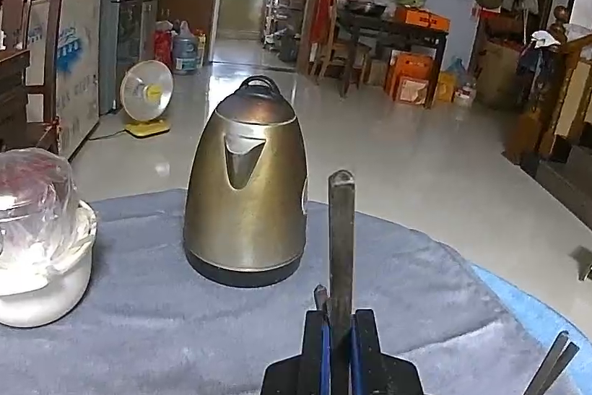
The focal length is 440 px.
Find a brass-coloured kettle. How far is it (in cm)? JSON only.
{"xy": [246, 184], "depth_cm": 46.6}
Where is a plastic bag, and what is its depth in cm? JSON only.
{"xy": [9, 210], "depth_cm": 32.3}
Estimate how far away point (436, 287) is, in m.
0.581
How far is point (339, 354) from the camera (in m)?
0.116
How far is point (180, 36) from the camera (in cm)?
367.5
